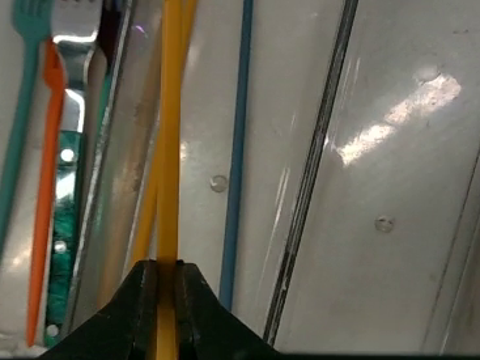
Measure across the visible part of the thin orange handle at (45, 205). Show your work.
Physical size ≈ 14.5 cm
Edge pixels: (36, 334), (56, 51)
Size in pixels = sqrt((56 - 36)^2 + (334 - 51)^2) = 284 px
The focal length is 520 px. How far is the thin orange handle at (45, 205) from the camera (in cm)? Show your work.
Depth = focal length * physical size / size in pixels = 520 * 14.5 / 284 = 26.5 cm
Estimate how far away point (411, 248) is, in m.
0.230
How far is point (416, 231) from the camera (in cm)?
22.9
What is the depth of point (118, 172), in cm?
25.8
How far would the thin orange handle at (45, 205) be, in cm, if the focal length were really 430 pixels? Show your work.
Depth = focal length * physical size / size in pixels = 430 * 14.5 / 284 = 22.0 cm
